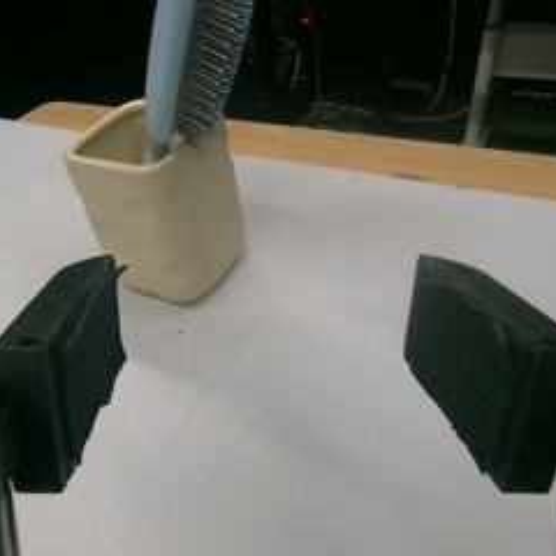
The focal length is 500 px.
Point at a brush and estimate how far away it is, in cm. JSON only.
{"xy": [198, 26], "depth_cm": 24.3}
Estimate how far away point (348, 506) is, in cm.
22.5
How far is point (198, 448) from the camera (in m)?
0.259
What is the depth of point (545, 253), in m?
0.318
